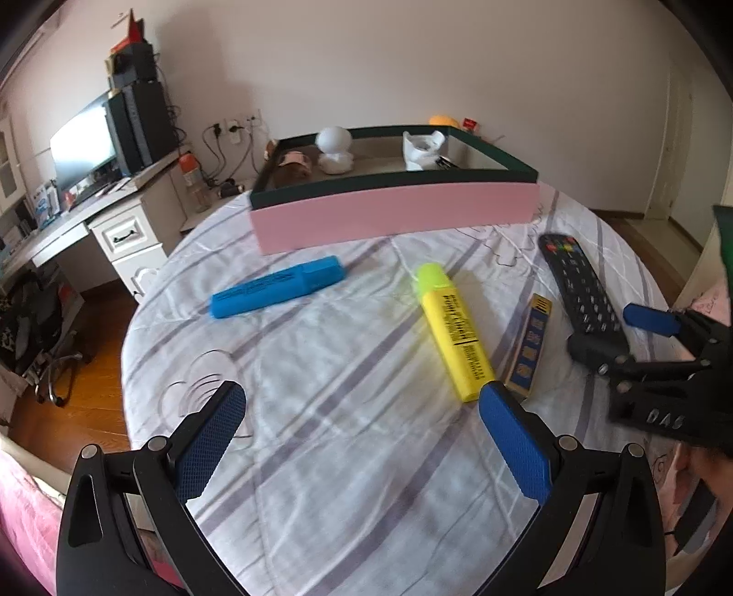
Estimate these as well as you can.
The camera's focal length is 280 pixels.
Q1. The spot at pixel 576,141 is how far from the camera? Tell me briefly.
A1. Measured from the camera, the spot at pixel 576,141 is 1236 mm away.

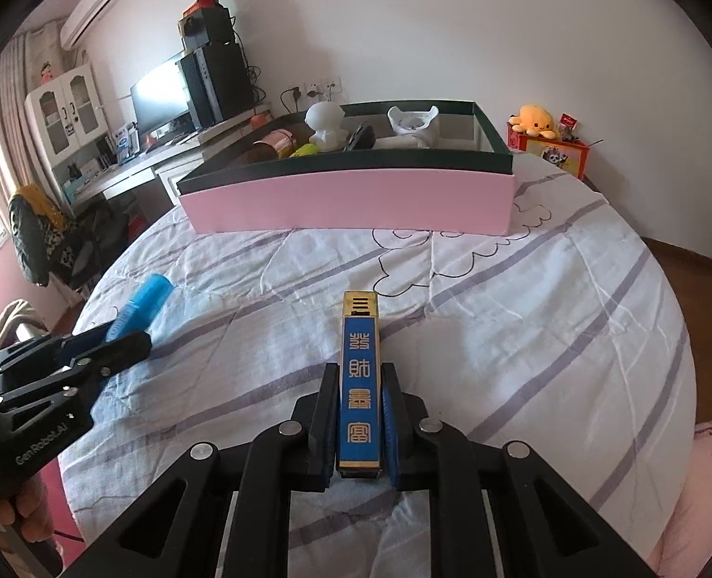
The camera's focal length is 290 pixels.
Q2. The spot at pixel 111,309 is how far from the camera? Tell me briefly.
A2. Measured from the camera, the spot at pixel 111,309 is 190 mm away.

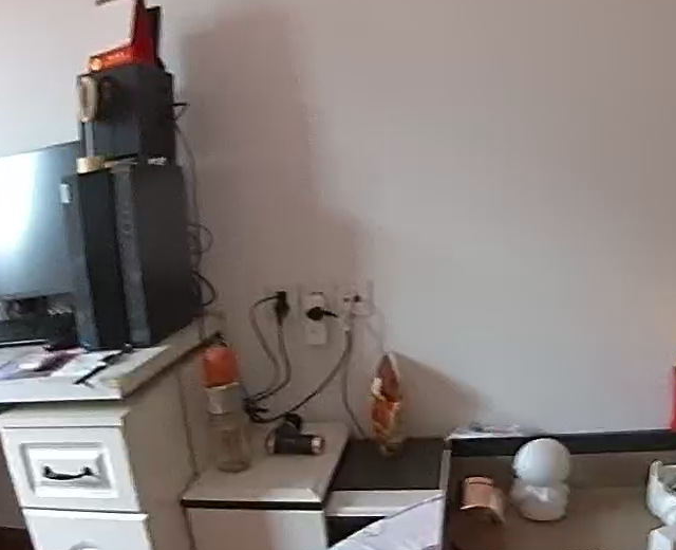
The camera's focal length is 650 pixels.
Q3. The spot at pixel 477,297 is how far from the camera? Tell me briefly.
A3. Measured from the camera, the spot at pixel 477,297 is 1479 mm away.

